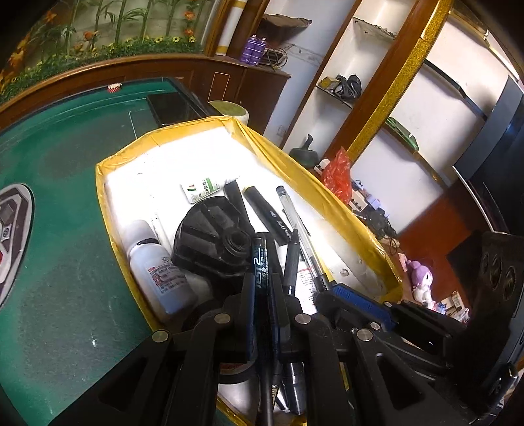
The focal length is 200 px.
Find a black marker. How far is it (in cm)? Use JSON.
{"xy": [269, 213], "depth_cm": 19.9}
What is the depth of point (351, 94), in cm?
81.7
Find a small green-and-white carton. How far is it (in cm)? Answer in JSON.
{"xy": [200, 188], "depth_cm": 17.8}
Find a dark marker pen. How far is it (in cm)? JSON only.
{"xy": [260, 262], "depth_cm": 13.1}
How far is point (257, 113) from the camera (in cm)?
136.5
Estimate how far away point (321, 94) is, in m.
0.940
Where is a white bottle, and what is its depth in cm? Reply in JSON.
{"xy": [157, 269], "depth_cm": 12.2}
